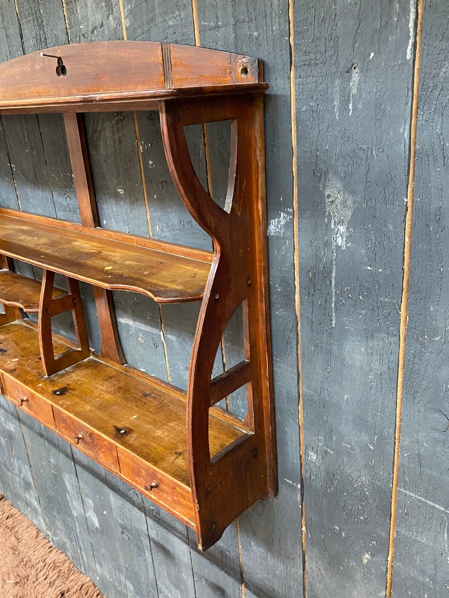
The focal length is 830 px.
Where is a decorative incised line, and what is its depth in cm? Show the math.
Position in the image: (167, 65)
Edge pixels: (165, 42), (168, 88)
Apparent span = sqrt((168 - 165)**2 + (88 - 42)**2) = 46 px
Physical span ~ 7.8 cm
Depth = focal length * physical span / apparent span = 830 * 7.8 / 46 = 140.7 cm
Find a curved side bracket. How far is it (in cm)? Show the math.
Position in the image: (217, 309)
Edge pixels: (217, 538), (221, 97)
Apparent span = sqrt((221 - 217)**2 + (538 - 97)**2) = 441 px
Physical span ~ 70.1 cm
Depth = focal length * physical span / apparent span = 830 * 70.1 / 441 = 131.9 cm
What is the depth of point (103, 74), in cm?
146.8
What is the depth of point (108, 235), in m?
1.678
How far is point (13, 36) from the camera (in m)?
1.675
